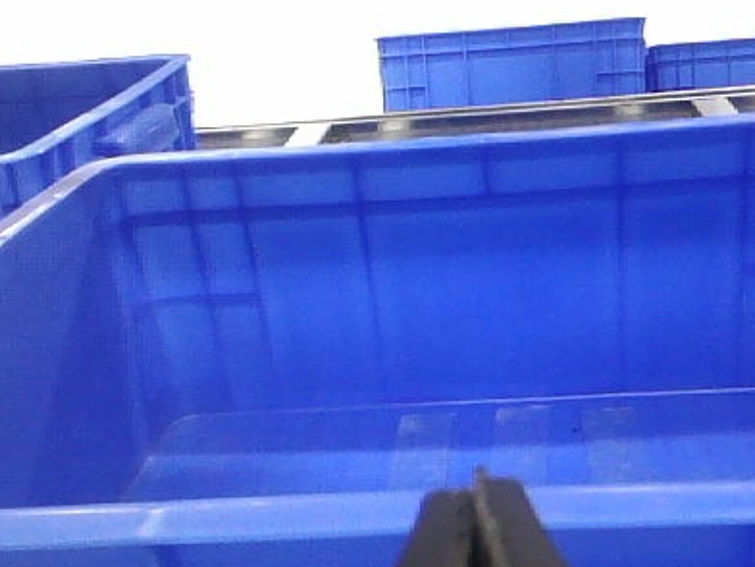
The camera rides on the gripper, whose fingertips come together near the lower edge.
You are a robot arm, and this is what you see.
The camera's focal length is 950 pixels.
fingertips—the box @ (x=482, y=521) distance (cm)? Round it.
2 cm
